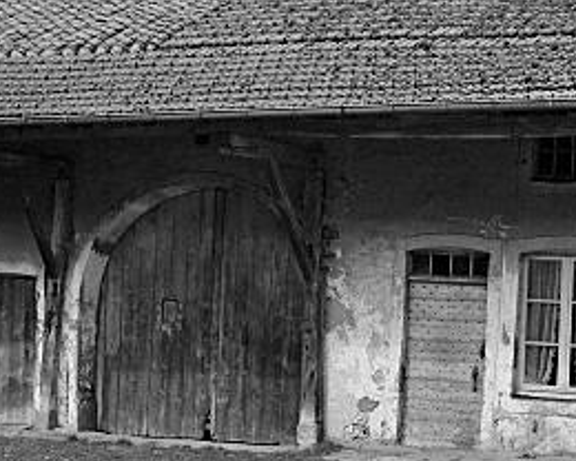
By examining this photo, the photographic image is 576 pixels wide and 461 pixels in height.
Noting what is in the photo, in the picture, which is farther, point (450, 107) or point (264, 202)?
point (264, 202)

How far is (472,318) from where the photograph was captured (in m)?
13.3

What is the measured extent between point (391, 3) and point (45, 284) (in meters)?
4.97

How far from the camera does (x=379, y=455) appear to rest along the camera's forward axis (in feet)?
41.7

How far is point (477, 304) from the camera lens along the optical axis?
13.3 meters

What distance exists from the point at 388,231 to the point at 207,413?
2783 millimetres

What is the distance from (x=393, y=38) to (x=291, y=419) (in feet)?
13.3

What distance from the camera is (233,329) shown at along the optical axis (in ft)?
46.5

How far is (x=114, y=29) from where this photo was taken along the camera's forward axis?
50.5 feet

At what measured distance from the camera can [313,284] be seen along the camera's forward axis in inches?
534

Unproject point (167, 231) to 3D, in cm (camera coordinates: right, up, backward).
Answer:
(-131, -1, -1450)

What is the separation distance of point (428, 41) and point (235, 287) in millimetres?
3231

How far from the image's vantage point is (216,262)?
14307 millimetres

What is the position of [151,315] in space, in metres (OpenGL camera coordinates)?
(-1.48, -0.93, -14.52)

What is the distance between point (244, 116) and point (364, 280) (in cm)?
225

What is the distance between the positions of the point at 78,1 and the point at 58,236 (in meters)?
4.05

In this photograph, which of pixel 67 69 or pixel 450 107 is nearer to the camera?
pixel 450 107

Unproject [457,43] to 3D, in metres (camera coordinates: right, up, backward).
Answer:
(1.68, 1.86, -13.55)

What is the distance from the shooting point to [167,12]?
15967mm

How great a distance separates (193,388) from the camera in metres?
14.3
